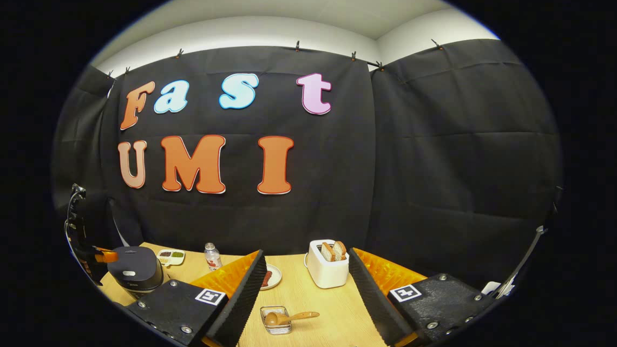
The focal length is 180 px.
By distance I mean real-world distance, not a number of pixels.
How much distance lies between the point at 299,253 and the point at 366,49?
80.33 inches

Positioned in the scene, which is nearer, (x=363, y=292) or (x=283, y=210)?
(x=363, y=292)

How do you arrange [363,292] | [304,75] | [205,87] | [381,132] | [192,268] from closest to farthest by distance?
[363,292] → [192,268] → [205,87] → [304,75] → [381,132]

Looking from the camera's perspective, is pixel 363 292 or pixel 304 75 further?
pixel 304 75

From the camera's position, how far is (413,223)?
2.211 ft

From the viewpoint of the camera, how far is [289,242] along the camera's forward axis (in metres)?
0.824

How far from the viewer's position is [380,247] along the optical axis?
812 mm

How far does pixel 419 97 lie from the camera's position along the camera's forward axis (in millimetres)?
672

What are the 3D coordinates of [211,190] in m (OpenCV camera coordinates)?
(-0.448, 0.087, 0.706)

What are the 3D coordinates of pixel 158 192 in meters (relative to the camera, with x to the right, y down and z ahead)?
(-0.766, 0.108, 0.628)

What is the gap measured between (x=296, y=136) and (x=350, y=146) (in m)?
0.292

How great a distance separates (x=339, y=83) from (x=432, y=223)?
940mm

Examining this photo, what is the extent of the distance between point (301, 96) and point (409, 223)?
877mm

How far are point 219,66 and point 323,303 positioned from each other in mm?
1258

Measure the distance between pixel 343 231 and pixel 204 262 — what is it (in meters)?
0.745

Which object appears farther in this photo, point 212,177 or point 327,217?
point 327,217

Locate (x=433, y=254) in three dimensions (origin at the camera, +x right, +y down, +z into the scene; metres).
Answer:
(0.560, 0.405, 0.532)

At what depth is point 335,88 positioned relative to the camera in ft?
2.749

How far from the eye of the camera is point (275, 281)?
20.92 inches

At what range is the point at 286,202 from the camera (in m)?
0.805

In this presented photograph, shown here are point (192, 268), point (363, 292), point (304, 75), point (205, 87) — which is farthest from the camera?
point (304, 75)

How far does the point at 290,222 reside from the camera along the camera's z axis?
0.818 m

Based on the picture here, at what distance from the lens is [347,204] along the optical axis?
0.884 meters
